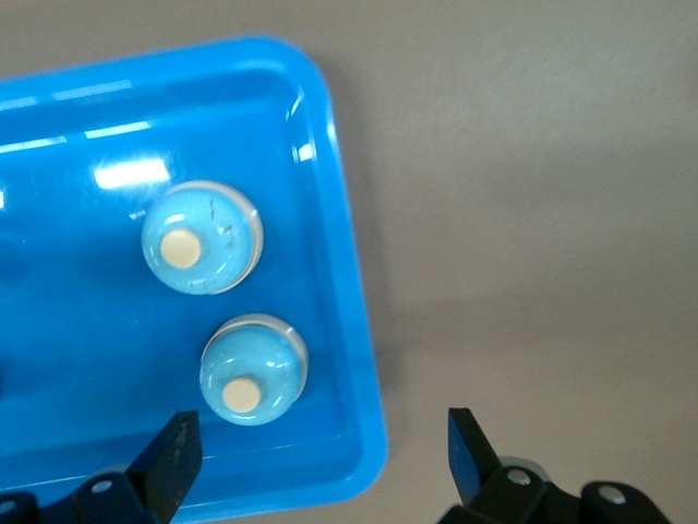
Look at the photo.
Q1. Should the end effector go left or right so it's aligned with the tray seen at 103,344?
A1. Left

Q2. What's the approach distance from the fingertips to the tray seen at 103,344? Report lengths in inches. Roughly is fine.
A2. 4 in

